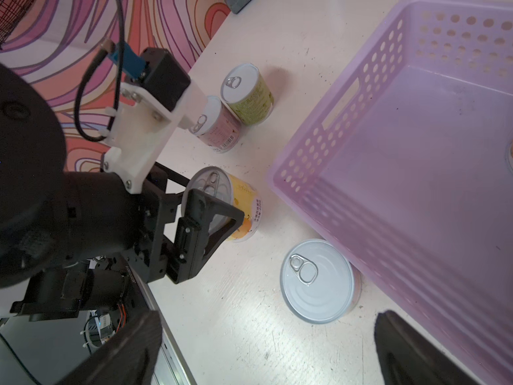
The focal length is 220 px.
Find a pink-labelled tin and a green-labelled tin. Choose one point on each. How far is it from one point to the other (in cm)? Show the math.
Pink-labelled tin: at (317, 281), depth: about 22.1 cm
Green-labelled tin: at (250, 92), depth: about 35.8 cm
Gap in the image plane: about 24.8 cm
Depth gap = 35.8 - 22.1 = 13.7 cm
Straight-line distance = sqrt(gap in the image plane^2 + depth gap^2) = sqrt(24.8^2 + 13.7^2) = 28.3 cm
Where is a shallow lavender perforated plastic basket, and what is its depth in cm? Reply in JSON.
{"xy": [311, 137], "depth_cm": 26.8}
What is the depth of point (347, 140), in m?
0.319
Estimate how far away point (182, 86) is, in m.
0.167
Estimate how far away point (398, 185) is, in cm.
27.2
